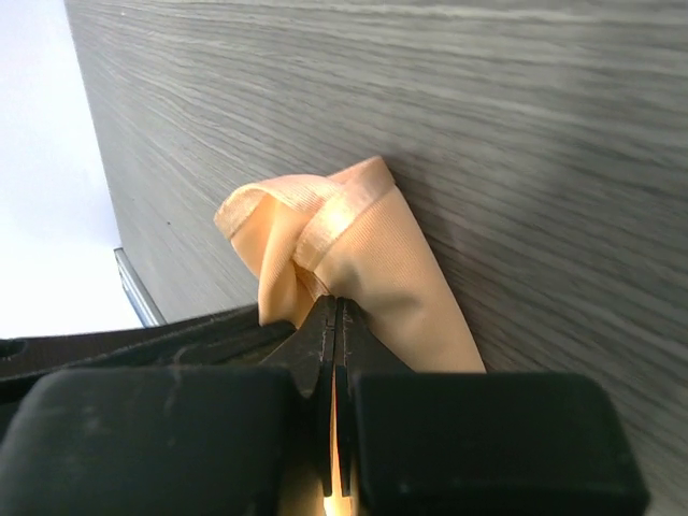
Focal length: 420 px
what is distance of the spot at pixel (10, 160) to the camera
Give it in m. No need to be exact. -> 0.53
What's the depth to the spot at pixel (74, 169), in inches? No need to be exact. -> 23
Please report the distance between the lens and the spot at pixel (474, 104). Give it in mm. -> 95
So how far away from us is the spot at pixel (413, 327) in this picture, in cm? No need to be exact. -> 11
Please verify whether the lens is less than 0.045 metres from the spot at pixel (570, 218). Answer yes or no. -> No.
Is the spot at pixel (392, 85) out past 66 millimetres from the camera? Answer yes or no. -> Yes.
